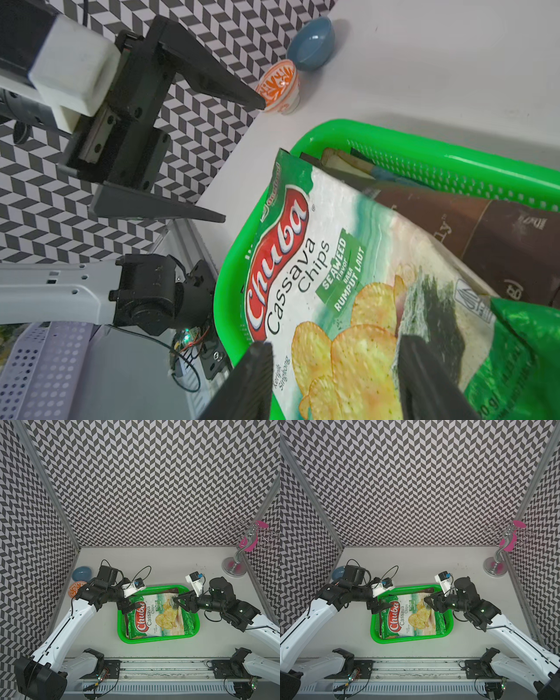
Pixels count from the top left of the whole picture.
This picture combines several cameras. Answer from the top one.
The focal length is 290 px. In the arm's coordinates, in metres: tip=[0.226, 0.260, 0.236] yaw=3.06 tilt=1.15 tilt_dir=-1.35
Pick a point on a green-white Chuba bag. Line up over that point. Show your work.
Green-white Chuba bag: pixel (330, 283)
Spot straight below the gripper: (463, 377)
Gap right in the image ≈ -0.055 m
Gap up in the image ≈ 0.052 m
Image right, in the arm's axes = (cos(yaw), sin(yaw)) = (cos(3.06), sin(3.06)) = (-0.997, 0.082)
Image up, in the arm's axes = (-sin(yaw), cos(yaw)) = (-0.082, -0.997)
Move = gap right * image right + gap up * image up = -0.055 * (-0.997, 0.082) + 0.052 * (-0.082, -0.997) = (0.051, -0.056) m
Target = tip + move = (0.226, 0.260) + (0.051, -0.056) = (0.277, 0.204) m
Distance to move = sqrt(0.051^2 + (-0.056)^2) = 0.076 m
Lined up to begin with (within 0.02 m)? 0.076 >= 0.02, so no
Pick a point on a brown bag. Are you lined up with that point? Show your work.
Brown bag: pixel (511, 243)
Spot straight below the gripper: (463, 377)
Gap right in the image ≈ 0.064 m
Gap up in the image ≈ 0.058 m
Image right, in the arm's axes = (cos(yaw), sin(yaw)) = (cos(3.06), sin(3.06)) = (-0.997, 0.082)
Image up, in the arm's axes = (-sin(yaw), cos(yaw)) = (-0.082, -0.997)
Move = gap right * image right + gap up * image up = 0.064 * (-0.997, 0.082) + 0.058 * (-0.082, -0.997) = (-0.069, -0.053) m
Target = tip + move = (0.226, 0.260) + (-0.069, -0.053) = (0.157, 0.207) m
Distance to move = sqrt((-0.069)^2 + (-0.053)^2) = 0.087 m
Lined up (within 0.02 m)? 0.087 >= 0.02, so no
